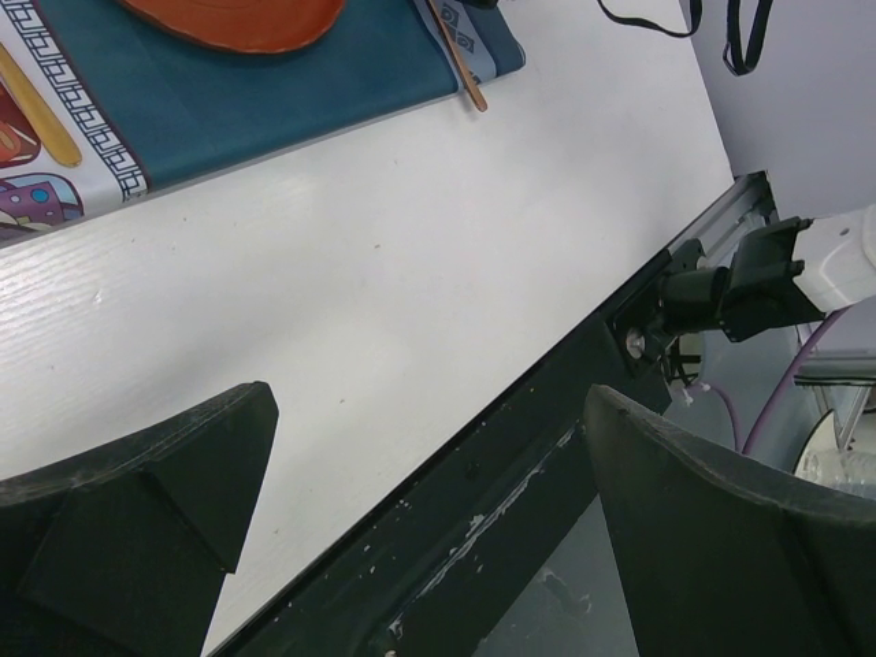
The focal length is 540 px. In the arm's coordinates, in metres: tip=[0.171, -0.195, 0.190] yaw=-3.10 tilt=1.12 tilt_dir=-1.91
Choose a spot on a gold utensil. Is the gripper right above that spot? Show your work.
Gold utensil: pixel (49, 129)
Where the gripper would land: (235, 388)
Gap right in the picture: about -0.092 m
Gap up in the picture: about 0.118 m
Picture right, in the arm's axes = (cos(yaw), sin(yaw)) = (cos(-3.10), sin(-3.10)) = (-0.999, -0.042)
Picture up, in the arm's axes = (-sin(yaw), cos(yaw)) = (0.042, -0.999)
Move = gap right * picture right + gap up * picture up = -0.092 * (-0.999, -0.042) + 0.118 * (0.042, -0.999) = (0.097, -0.114) m
New position = tip + move = (0.171, -0.195) + (0.097, -0.114) = (0.268, -0.309) m
Distance to move = sqrt(0.097^2 + (-0.114)^2) = 0.150 m
Lined up (within 0.02 m)? 0.150 >= 0.02, so no
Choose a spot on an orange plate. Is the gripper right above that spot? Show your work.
Orange plate: pixel (241, 26)
Where the gripper would land: (235, 388)
Gap right in the picture: about -0.009 m
Gap up in the picture: about 0.207 m
Picture right, in the arm's axes = (cos(yaw), sin(yaw)) = (cos(-3.10), sin(-3.10)) = (-0.999, -0.042)
Picture up, in the arm's axes = (-sin(yaw), cos(yaw)) = (0.042, -0.999)
Move = gap right * picture right + gap up * picture up = -0.009 * (-0.999, -0.042) + 0.207 * (0.042, -0.999) = (0.018, -0.206) m
New position = tip + move = (0.171, -0.195) + (0.018, -0.206) = (0.189, -0.401) m
Distance to move = sqrt(0.018^2 + (-0.206)^2) = 0.207 m
Lined up (within 0.02 m)? 0.207 >= 0.02, so no
